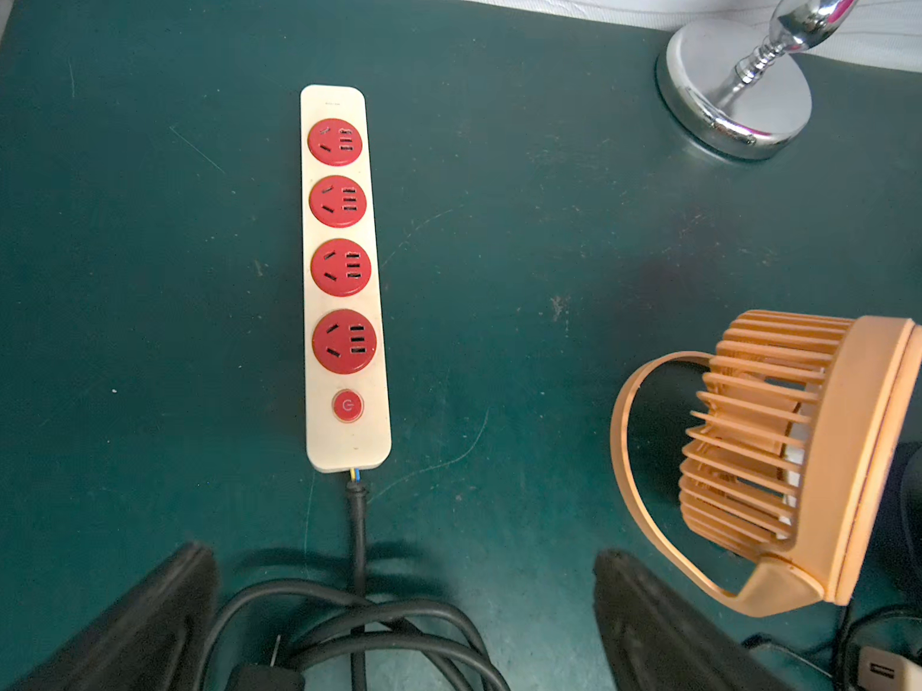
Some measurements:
With scissors working down from the picture's top, which of the power symbol or the power strip do they reach first?
[A] the power strip [B] the power symbol
-> A
Sorting by position in the frame with the highest in the image listed first, which of the power symbol or the power strip comes first?
[A] the power symbol [B] the power strip
-> B
